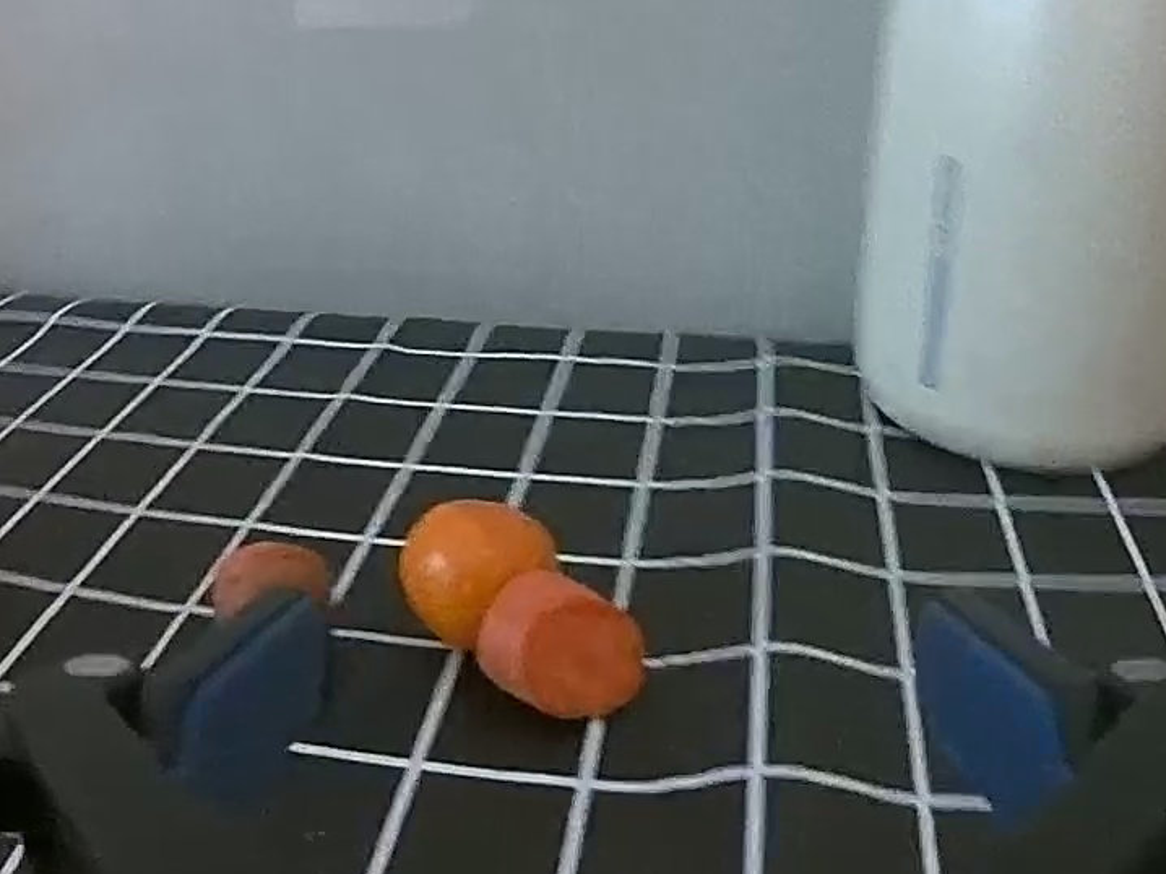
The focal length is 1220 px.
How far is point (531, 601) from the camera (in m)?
0.266
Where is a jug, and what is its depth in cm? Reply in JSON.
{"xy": [1051, 163], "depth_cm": 34.8}
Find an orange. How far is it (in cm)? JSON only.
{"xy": [465, 551], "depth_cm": 28.1}
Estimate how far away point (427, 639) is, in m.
0.299
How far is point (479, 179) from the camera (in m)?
0.501
